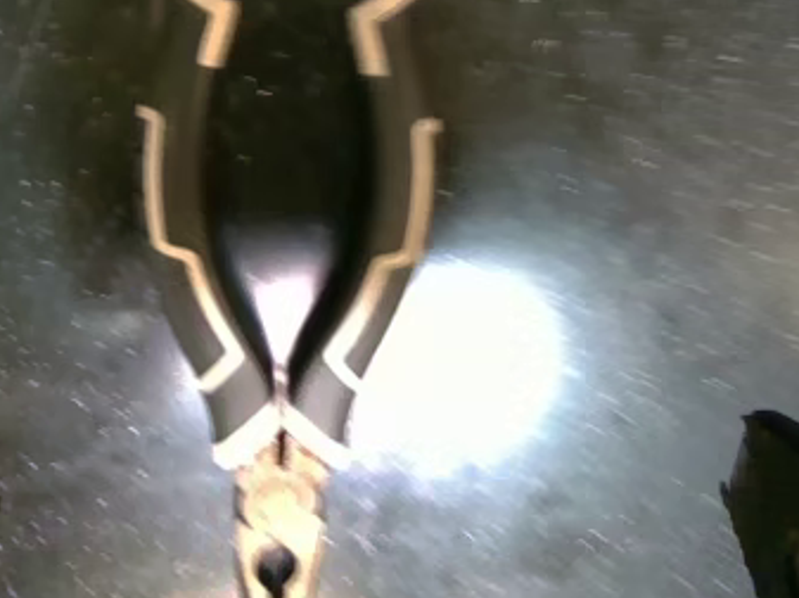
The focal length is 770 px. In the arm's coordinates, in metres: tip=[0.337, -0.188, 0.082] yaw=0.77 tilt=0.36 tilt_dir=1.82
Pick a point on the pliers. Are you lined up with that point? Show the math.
Pliers: at (276, 411)
Going straight down, the gripper lands at: (308, 314)
Gap right in the picture: about -0.007 m
Gap up in the picture: about -0.018 m
Picture right, in the arm's axes = (cos(yaw), sin(yaw)) = (cos(0.77), sin(0.77)) = (0.718, 0.696)
Picture up, in the arm's axes = (-sin(yaw), cos(yaw)) = (-0.696, 0.718)
Move = gap right * picture right + gap up * picture up = -0.007 * (0.718, 0.696) + (-0.018) * (-0.696, 0.718) = (0.008, -0.018) m
New position = tip + move = (0.337, -0.188) + (0.008, -0.018) = (0.345, -0.206) m
Length of the move = sqrt(0.008^2 + (-0.018)^2) = 0.01970 m
Lined up (within 0.02 m)? 0.01970 < 0.02, so yes
